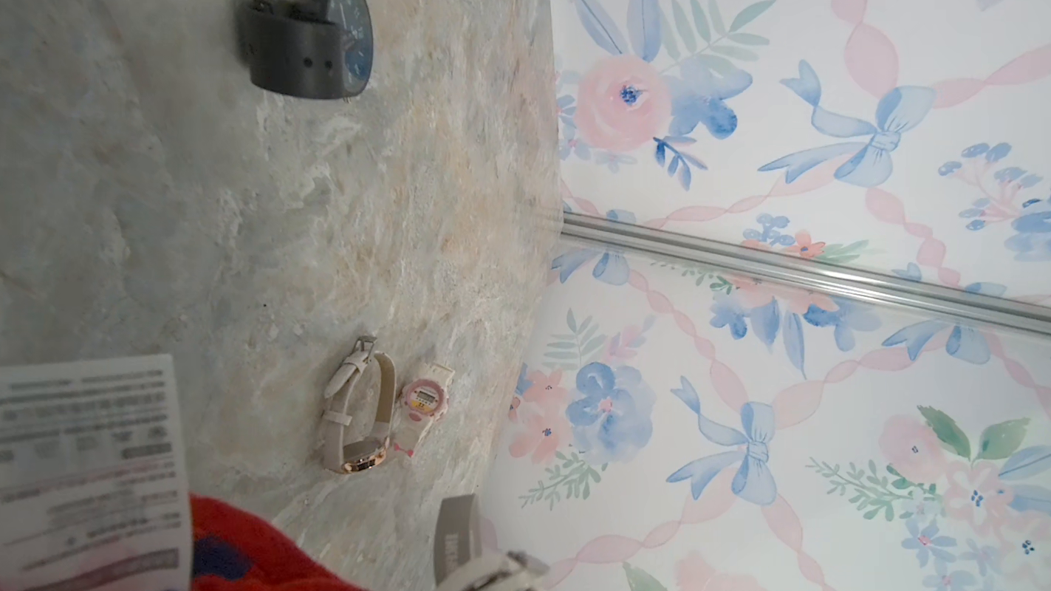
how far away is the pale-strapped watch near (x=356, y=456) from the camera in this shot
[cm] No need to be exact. 27 centimeters.
